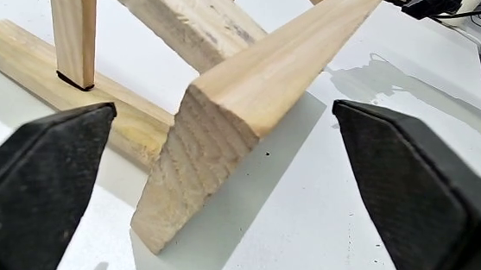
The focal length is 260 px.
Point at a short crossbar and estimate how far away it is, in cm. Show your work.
Position in the image: (71, 15)
Opposite edges: (52, 15), (96, 12)
Size in pixels = sqrt((96 - 52)^2 + (15 - 12)^2) = 44 px
Actual size: about 2.7 cm
Depth = focal length * actual size / size in pixels = 260 * 2.7 / 44 = 16.0 cm
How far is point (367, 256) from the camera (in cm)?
18.7
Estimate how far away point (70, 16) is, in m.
0.160
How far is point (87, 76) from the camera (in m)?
0.191
